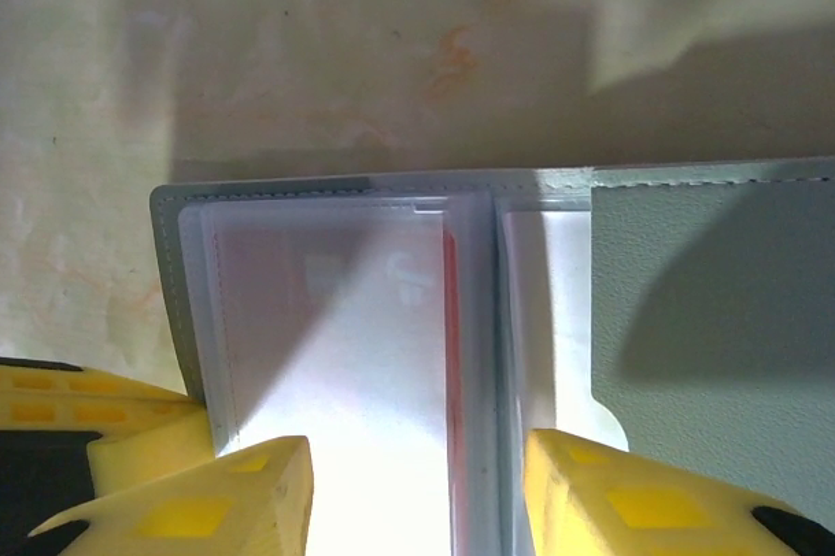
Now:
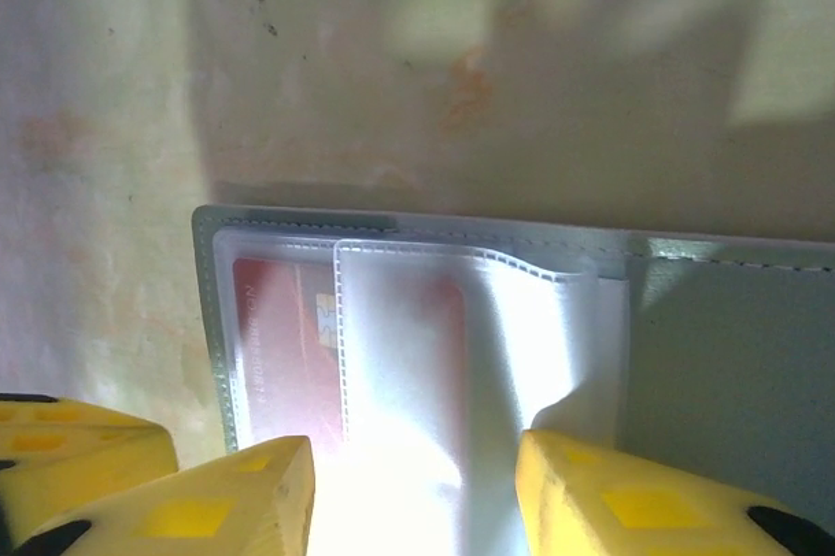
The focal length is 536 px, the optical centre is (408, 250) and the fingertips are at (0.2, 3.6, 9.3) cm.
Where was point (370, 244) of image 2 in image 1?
[352, 198]
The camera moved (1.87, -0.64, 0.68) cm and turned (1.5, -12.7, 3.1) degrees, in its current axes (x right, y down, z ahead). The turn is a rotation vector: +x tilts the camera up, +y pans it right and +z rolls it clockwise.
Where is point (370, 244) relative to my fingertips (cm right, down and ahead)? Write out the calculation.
In image 1: (352, 198)
Lens distortion: small
With the camera's turn undone = (352, 198) rotated by (-1.5, 12.7, -3.1) degrees = (469, 212)
Shift in x = 469 - 370 = 99 px
Pixels from centre = 469 - 408 = 61 px
Depth = (focal length * move right - pixels from centre * move ahead) / shift = (536 * 1.87 - 61 * 0.68) / 99 = (1002.32 - 41.48) / 99 = 960.84 / 99 = 9.7 cm
Right of the camera = (x - centre x) * depth / focal length = (370 - 408) * 9.7 / 536 = -0.7 cm
Down from the camera = (y - centre y) * depth / focal length = (244 - 250) * 9.7 / 536 = -0.1 cm
Offset = (right, down, depth) - fingertips = (-0.7, -0.1, 9.7) - (0.2, 3.6, 9.3) = (-0.9, -3.7, 0.4) cm
If I closed now, would that point be between the fingertips? no
